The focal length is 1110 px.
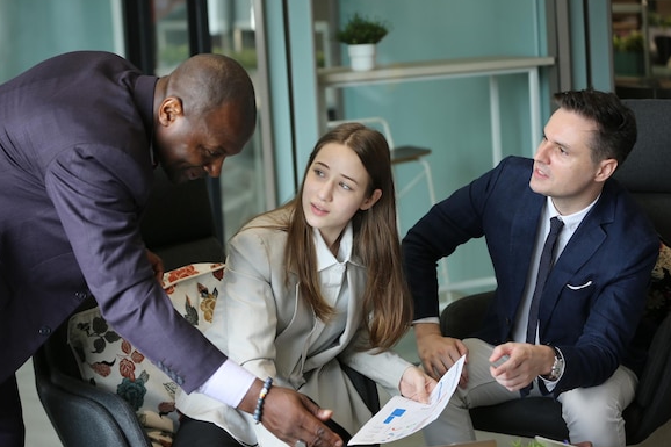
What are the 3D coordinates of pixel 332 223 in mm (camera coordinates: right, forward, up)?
(-7, 2650, 0)

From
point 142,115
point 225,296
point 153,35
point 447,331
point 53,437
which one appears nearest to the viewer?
point 142,115

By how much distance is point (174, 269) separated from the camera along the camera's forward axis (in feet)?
9.68

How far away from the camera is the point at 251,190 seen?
16.4ft

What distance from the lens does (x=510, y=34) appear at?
4.95 meters

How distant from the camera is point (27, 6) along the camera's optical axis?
240 inches

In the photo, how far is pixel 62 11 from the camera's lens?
606 centimetres

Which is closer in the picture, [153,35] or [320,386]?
[320,386]

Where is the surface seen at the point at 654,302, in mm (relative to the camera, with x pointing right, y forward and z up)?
(880, 3073, -218)

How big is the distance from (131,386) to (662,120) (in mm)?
1704

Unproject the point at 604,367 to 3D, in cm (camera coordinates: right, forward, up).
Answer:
(66, 273, -35)

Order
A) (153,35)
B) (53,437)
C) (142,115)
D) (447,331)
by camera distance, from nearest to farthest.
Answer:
(142,115)
(447,331)
(53,437)
(153,35)

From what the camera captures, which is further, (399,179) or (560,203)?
(399,179)

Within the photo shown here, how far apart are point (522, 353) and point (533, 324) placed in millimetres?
413

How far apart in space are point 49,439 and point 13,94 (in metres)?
2.33

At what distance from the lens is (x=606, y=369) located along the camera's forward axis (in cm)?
274

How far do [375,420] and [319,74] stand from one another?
103 inches

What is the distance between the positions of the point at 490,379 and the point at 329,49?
6.91 ft

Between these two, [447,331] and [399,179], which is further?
[399,179]

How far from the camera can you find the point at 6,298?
88.3 inches

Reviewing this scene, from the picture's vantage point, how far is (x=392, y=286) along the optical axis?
107 inches

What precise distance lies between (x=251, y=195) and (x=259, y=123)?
0.43 metres

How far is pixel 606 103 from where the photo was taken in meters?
2.86
